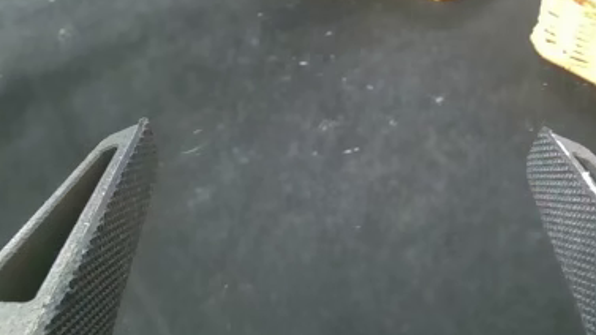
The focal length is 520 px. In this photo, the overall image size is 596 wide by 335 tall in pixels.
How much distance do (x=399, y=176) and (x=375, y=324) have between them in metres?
0.098

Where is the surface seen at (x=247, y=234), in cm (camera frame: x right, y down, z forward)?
(-3.4, 4.5, 34.6)

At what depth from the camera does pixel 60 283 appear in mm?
82

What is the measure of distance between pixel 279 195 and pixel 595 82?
223 mm

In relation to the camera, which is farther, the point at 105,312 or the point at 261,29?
the point at 261,29

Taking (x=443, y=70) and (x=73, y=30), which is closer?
(x=443, y=70)

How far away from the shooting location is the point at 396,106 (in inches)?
14.55

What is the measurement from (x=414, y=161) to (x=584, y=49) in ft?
0.422

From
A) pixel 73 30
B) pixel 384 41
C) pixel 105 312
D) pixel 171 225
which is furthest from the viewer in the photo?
pixel 73 30

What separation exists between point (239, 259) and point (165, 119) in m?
0.153

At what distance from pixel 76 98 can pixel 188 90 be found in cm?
11.6

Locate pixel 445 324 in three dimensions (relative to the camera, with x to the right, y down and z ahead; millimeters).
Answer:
(81, 86, 279)

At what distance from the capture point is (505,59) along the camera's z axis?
0.365 m

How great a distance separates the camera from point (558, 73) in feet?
1.134

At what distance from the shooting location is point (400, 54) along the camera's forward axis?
1.299 feet

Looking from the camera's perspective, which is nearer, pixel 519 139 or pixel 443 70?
pixel 519 139

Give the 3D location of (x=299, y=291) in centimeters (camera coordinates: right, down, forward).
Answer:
(0.1, 7.6, 31.4)

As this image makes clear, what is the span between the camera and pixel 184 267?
0.346 meters

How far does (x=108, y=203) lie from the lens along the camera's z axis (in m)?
0.099

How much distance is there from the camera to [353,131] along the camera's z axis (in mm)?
368

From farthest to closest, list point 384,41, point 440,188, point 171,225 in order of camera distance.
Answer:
point 384,41 > point 171,225 > point 440,188

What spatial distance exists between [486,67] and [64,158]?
34.6 cm

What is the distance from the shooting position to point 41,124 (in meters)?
0.468
